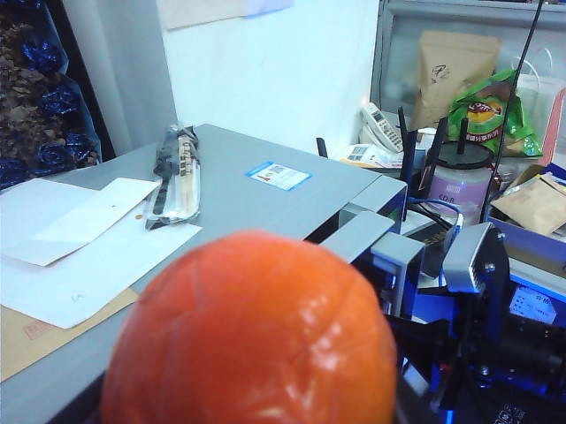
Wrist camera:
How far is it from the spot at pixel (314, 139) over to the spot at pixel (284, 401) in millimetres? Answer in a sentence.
The spot at pixel (314, 139) and the spot at pixel (284, 401) are 918 millimeters apart.

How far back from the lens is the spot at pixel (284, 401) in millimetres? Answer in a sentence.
From the lens, the spot at pixel (284, 401) is about 73 millimeters away.

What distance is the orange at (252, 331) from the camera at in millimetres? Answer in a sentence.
From the lens, the orange at (252, 331) is about 78 millimeters away.

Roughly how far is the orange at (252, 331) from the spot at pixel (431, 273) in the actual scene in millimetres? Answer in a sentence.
The 3D distance between the orange at (252, 331) and the spot at pixel (431, 273) comes to 614 millimeters.

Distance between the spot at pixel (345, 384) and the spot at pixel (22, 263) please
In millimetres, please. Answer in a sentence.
Taking depth into account, the spot at pixel (345, 384) and the spot at pixel (22, 263) are 331 millimeters apart.

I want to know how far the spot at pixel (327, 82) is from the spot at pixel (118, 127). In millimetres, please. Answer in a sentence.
The segment joining the spot at pixel (327, 82) and the spot at pixel (118, 127) has a length of 464 millimeters.

